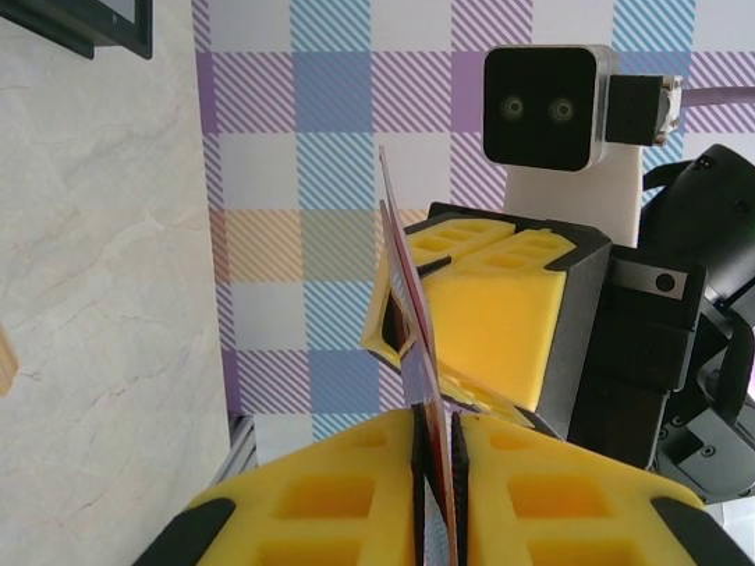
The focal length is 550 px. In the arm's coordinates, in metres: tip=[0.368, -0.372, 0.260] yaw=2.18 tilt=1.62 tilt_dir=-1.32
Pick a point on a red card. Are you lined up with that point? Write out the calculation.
Red card: at (414, 331)
Going straight down, the gripper lands: left of the image
Gap right in the image ≈ -0.012 m, after correcting for the viewing angle (in raw pixels, the point is right of the landing spot)
Gap up in the image ≈ -0.017 m
Image right, in the arm's axes = (cos(yaw), sin(yaw)) = (cos(2.18), sin(2.18)) = (-0.572, 0.820)
Image up, in the arm's axes = (-sin(yaw), cos(yaw)) = (-0.820, -0.572)
Move = gap right × image right + gap up × image up = -0.012 × (-0.572, 0.820) + (-0.017) × (-0.820, -0.572) = (0.021, 0.000) m
New position = tip + move = (0.368, -0.372) + (0.021, 0.000) = (0.389, -0.372) m
Distance to move = √(0.021² + 0.000²) = 0.021 m
Lined up (within 0.02 m)? 0.021 ≥ 0.02, so no
